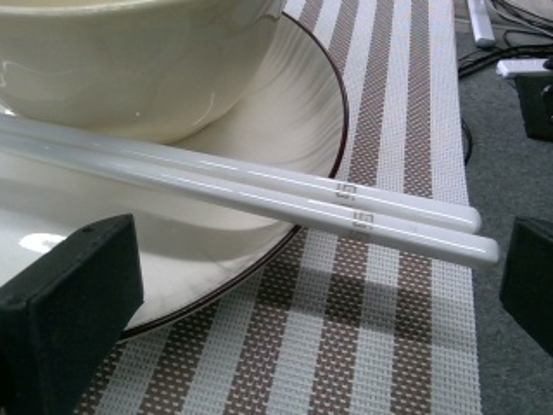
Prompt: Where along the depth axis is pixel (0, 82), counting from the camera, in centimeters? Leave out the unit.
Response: 10

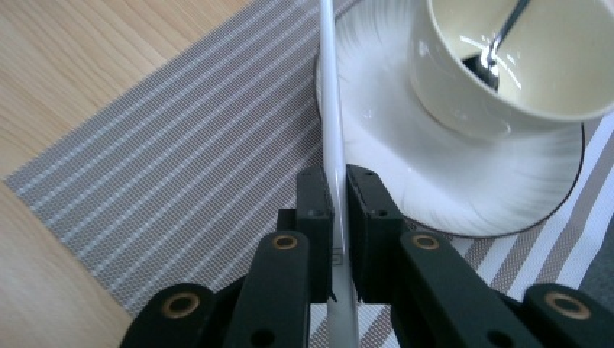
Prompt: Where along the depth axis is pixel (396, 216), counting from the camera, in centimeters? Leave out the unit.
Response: 8

